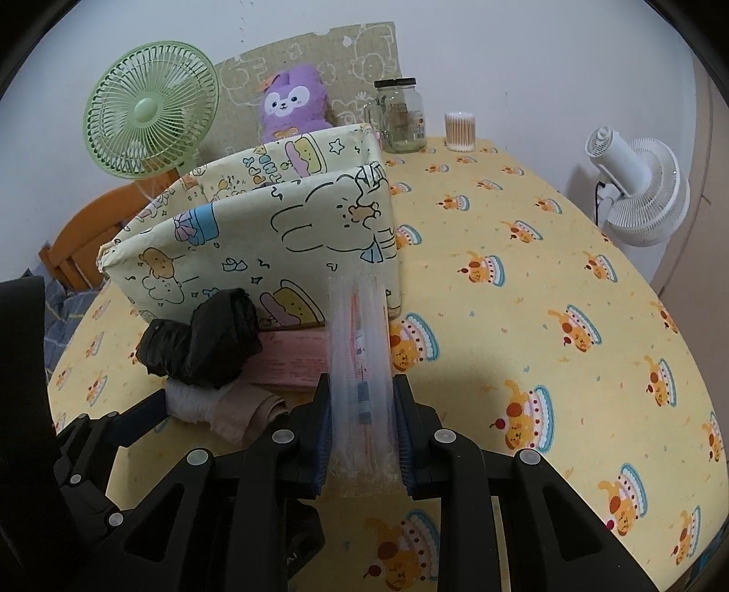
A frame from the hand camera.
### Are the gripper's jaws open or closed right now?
Closed on something

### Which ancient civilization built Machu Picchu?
The Inca

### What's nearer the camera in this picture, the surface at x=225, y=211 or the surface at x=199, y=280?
It's the surface at x=225, y=211.

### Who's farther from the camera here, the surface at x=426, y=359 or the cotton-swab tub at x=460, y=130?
The cotton-swab tub at x=460, y=130.

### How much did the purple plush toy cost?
Can't tell from the photo

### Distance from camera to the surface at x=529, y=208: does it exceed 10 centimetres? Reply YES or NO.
YES

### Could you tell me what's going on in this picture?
A black gripper holds a clear plastic-wrapped item over a table with a yellow cartoon-print cover, with a fabric bin, a purple plush toy, a glass jar and two fans in view.

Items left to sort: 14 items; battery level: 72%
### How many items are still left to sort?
There are 14 items left to sort.

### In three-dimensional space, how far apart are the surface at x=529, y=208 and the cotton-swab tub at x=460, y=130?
Just about 24.9 centimetres.

